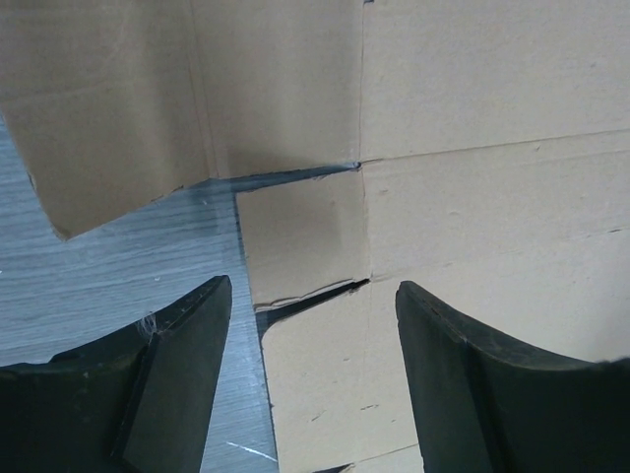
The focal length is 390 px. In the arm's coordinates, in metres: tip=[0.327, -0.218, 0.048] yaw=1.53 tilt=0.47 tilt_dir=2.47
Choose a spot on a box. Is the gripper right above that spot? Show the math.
Box: at (479, 113)
Where the gripper would land: (289, 240)
Gap right in the image ~ 0.088 m
Gap up in the image ~ 0.054 m
Image right, in the arm's axes = (cos(yaw), sin(yaw)) = (cos(1.53), sin(1.53)) = (0.041, 0.999)
Image up, in the arm's axes = (-sin(yaw), cos(yaw)) = (-0.999, 0.041)
Move = gap right * image right + gap up * image up = 0.088 * (0.041, 0.999) + 0.054 * (-0.999, 0.041) = (-0.050, 0.090) m
Goal = tip + move = (0.327, -0.218) + (-0.050, 0.090) = (0.277, -0.128) m
Distance to move = sqrt((-0.050)**2 + 0.090**2) = 0.103 m
Lined up (within 0.02 m)? 0.103 >= 0.02, so no
